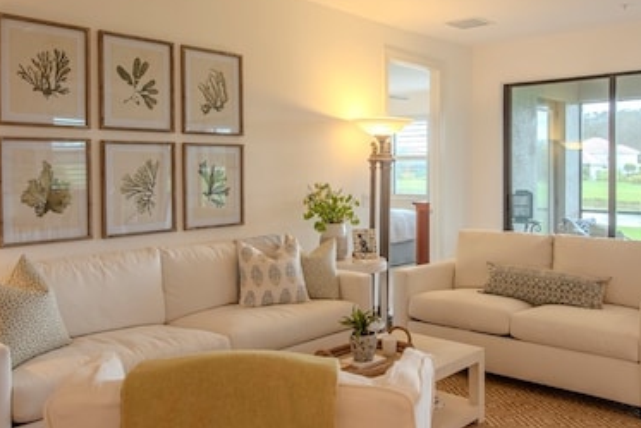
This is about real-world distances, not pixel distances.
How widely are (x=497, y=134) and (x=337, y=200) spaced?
2599 mm

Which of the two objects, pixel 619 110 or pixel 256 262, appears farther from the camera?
pixel 619 110

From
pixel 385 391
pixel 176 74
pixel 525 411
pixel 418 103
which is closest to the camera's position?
pixel 385 391

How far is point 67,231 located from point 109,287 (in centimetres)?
45

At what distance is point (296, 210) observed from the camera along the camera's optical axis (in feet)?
15.7

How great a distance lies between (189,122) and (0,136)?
45.1 inches

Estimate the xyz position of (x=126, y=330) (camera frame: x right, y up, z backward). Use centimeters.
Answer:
(-103, -62, -335)

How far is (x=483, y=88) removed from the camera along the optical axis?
6.47 metres

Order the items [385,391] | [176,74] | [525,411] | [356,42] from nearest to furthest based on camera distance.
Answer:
1. [385,391]
2. [525,411]
3. [176,74]
4. [356,42]

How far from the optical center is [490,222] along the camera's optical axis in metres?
6.48

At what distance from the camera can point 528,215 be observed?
6364 millimetres

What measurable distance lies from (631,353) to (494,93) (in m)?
3.89

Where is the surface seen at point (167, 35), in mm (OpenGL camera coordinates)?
(-990, 1174, -3936)

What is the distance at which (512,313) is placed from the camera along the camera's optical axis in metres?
3.65

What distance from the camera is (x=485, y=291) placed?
4104 mm

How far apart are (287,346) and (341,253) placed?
129cm

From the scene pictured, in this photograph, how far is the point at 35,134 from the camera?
3.39 metres

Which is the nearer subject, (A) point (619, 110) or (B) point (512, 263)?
(B) point (512, 263)

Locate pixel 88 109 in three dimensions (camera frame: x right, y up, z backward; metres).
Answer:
(-1.34, 0.62, -3.58)

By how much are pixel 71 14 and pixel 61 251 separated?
135cm

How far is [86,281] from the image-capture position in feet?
10.9

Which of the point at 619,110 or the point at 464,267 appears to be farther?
the point at 619,110

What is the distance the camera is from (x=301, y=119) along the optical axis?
479cm
